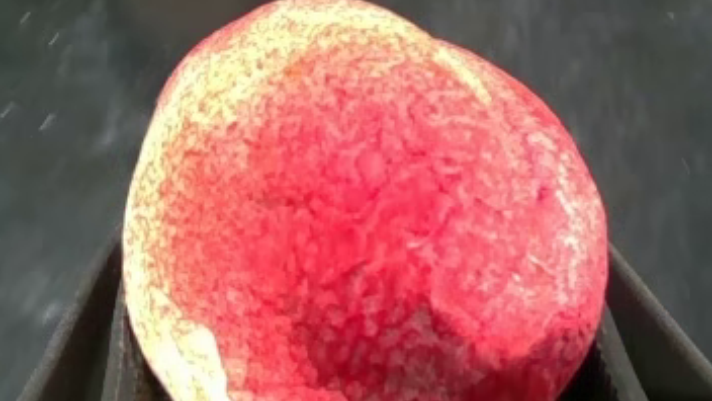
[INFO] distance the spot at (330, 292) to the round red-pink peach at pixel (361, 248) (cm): 0.5
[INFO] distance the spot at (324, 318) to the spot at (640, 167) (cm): 20.8
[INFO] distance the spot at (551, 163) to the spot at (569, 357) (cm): 2.1
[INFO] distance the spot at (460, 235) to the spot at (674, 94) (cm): 21.4
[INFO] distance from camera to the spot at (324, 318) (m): 0.060
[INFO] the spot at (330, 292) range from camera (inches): 2.4
